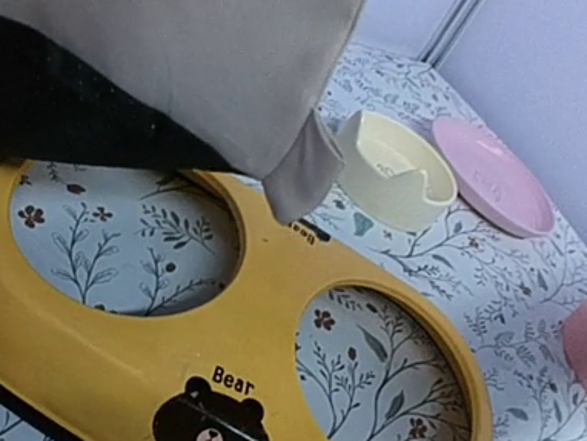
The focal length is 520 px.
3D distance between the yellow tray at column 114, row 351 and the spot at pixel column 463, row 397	0.226 m
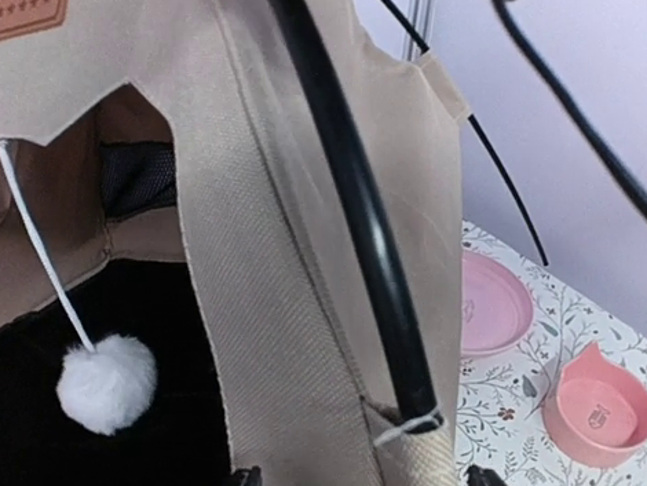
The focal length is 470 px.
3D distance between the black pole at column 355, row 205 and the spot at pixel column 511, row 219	0.709 m
